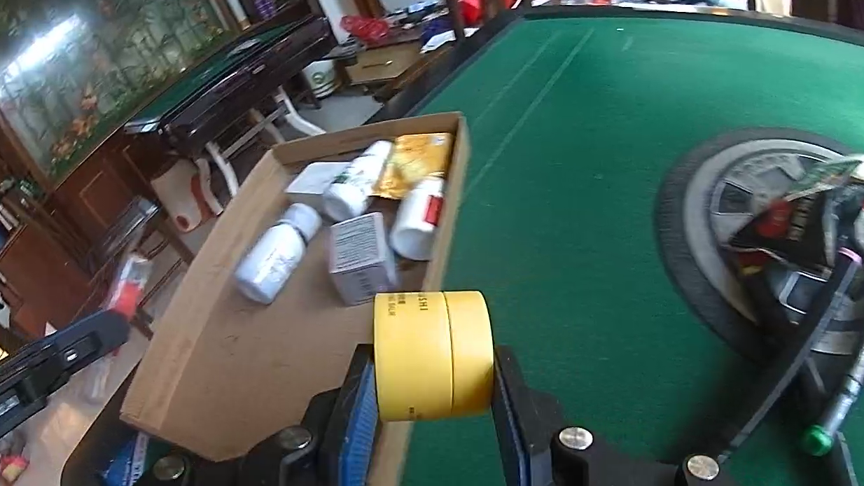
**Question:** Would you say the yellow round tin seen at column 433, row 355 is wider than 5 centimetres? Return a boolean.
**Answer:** False

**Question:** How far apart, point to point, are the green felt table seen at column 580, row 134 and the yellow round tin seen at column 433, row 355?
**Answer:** 29.7 centimetres

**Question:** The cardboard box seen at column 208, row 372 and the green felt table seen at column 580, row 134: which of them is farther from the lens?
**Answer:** The green felt table

